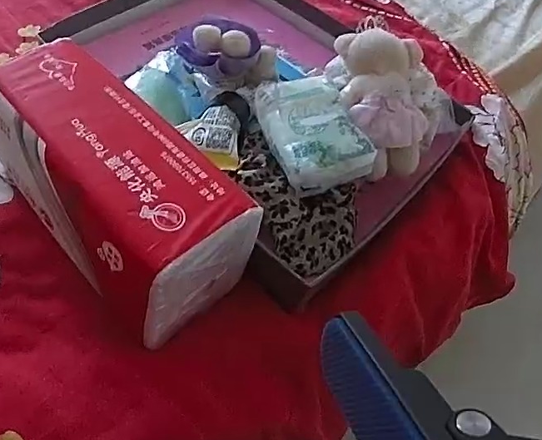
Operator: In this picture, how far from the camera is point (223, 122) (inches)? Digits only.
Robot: 12.9
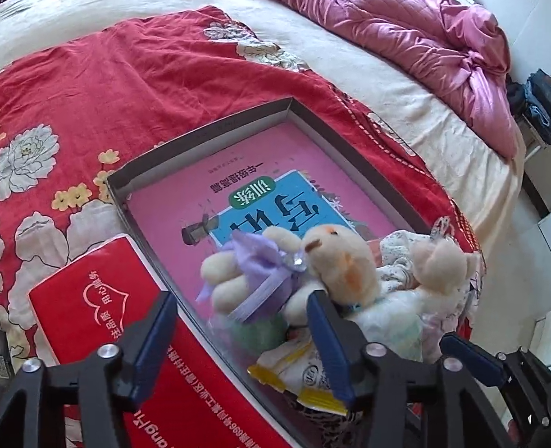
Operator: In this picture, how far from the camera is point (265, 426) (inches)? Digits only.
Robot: 4.2
